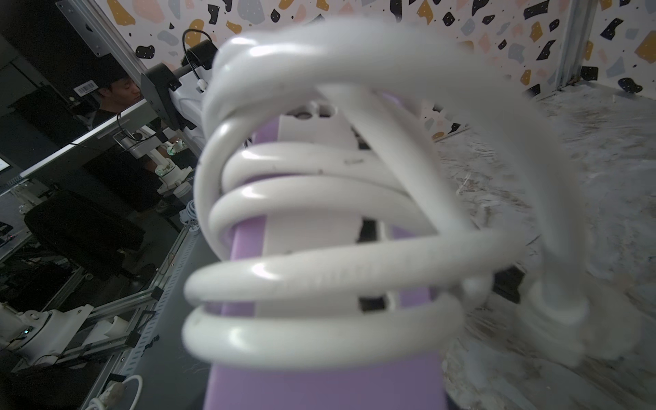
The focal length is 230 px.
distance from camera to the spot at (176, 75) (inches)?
Estimated at 11.3 in.
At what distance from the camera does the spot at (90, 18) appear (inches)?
About 20.8 in.
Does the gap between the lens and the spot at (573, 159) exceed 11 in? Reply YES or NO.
YES.
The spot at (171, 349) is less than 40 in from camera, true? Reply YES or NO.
YES.
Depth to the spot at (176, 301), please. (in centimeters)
The camera is 62.0 cm from the spot at (176, 301).
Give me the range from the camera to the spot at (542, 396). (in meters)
0.257 m from the camera.
